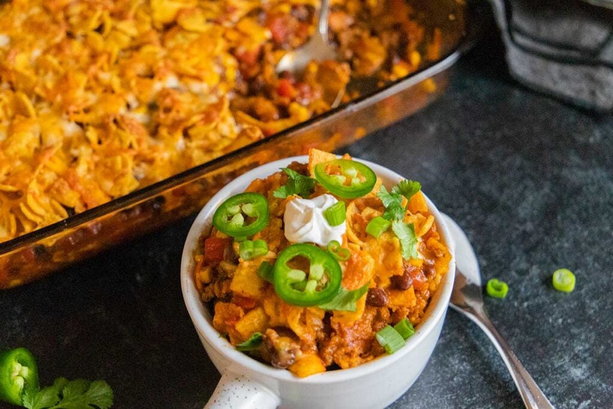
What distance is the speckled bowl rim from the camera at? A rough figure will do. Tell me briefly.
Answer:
Its depth is about 0.40 m.
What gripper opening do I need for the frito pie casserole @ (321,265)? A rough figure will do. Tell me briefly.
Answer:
Close to 0.11 m.
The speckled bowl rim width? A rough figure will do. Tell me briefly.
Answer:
Just about 0.12 m.
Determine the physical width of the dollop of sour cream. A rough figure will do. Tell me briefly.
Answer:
That'd be about 0.03 m.
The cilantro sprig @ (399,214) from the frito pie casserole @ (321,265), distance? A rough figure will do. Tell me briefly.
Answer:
Approximately 0.05 m.
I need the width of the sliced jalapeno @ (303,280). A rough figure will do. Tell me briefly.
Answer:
Just about 0.03 m.
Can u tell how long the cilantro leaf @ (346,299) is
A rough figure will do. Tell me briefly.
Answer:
Around 0.02 m long.
